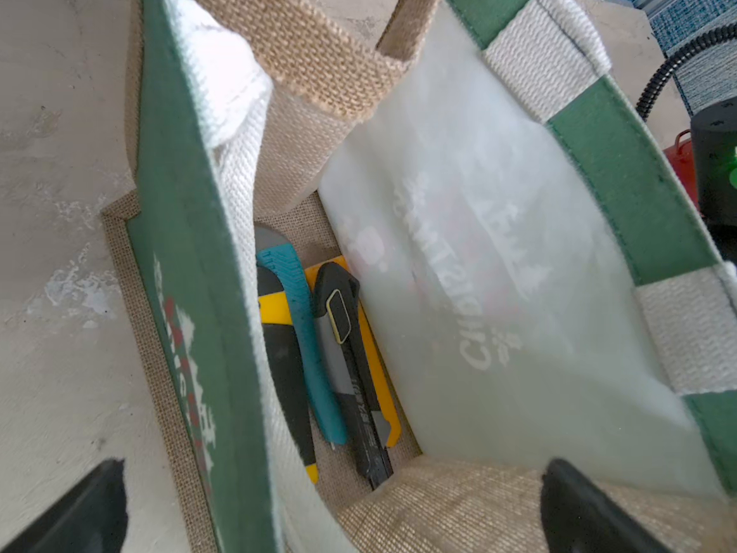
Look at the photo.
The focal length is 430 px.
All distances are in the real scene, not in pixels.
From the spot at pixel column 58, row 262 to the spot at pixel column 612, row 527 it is 30.4 centimeters.
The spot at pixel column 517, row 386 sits 23.2 centimeters from the camera.
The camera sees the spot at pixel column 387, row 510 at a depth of 22.0 centimeters.
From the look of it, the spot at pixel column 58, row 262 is 25.9 centimeters from the camera.
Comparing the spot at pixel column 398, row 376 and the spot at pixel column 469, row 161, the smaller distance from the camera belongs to the spot at pixel column 469, row 161.
